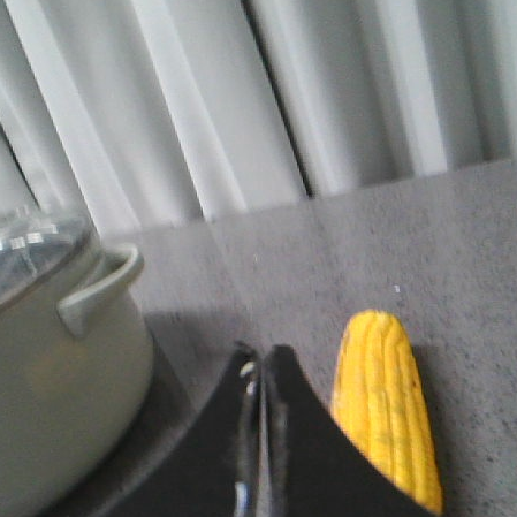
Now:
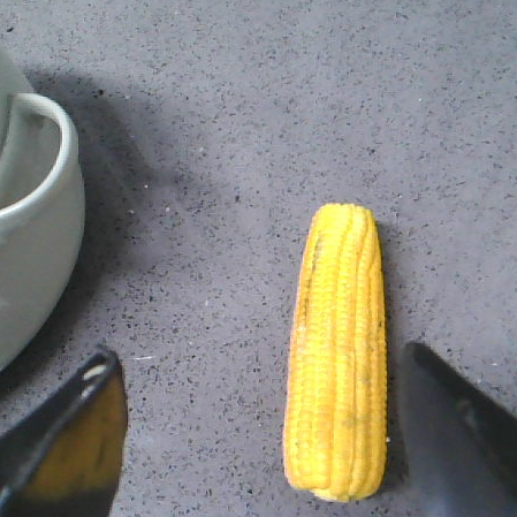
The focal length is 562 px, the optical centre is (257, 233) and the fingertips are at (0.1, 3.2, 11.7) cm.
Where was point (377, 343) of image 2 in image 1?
[411, 394]
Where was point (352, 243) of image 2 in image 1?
[377, 329]
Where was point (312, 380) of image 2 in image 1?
[347, 418]
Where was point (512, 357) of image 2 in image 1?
out of view
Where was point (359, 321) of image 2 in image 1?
[389, 375]
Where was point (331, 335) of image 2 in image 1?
[362, 384]
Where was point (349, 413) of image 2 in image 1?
[384, 434]
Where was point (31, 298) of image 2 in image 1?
[99, 412]
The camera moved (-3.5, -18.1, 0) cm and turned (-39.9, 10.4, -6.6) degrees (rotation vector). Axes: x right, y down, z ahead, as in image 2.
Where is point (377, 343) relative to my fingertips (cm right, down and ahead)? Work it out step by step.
Same point in image 1: (411, 394)
Lens distortion: small
Without the rotation = (411, 394) rotated by (39.9, -10.4, 6.6) degrees = (310, -4)
Parallax in y = -4 - 343 = -347 px
Pixels from centre = -4 - 233 = -237 px
Depth = (focal length * move down - pixels from centre * move ahead) / parallax = (562 * (-18.1) - (-237) * 0) / (-347) = (-10172.2 - 0) / (-347) = -10172.2 / (-347) = 29.3 cm
Right of the camera = (x - centre x) * depth / focal length = (377 - 257) * 29.3 / 562 = 6.3 cm
Down from the camera = (y - centre y) * depth / focal length = (343 - 233) * 29.3 / 562 = 5.7 cm
From the fingertips = (right, down, depth) - fingertips = (6.3, 5.7, 29.3) - (0.1, 3.2, 11.7) = (6.2, 2.5, 17.6) cm
Would the fingertips close on that exact spot? no
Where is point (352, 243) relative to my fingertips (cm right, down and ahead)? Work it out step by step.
Same point in image 1: (377, 329)
Lens distortion: small
Without the rotation = (377, 329) rotated by (39.9, -10.4, 6.6) degrees = (290, -82)
Parallax in y = -82 - 243 = -325 px
Pixels from centre = -82 - 233 = -315 px
Depth = (focal length * move down - pixels from centre * move ahead) / parallax = (562 * (-18.1) - (-315) * 0) / (-325) = (-10172.2 - 0) / (-325) = -10172.2 / (-325) = 31.3 cm
Right of the camera = (x - centre x) * depth / focal length = (352 - 257) * 31.3 / 562 = 5.3 cm
Down from the camera = (y - centre y) * depth / focal length = (243 - 233) * 31.3 / 562 = 0.6 cm
From the fingertips = (right, down, depth) - fingertips = (5.3, 0.6, 31.3) - (0.1, 3.2, 11.7) = (5.2, -2.6, 19.6) cm
Would the fingertips close on that exact spot? no
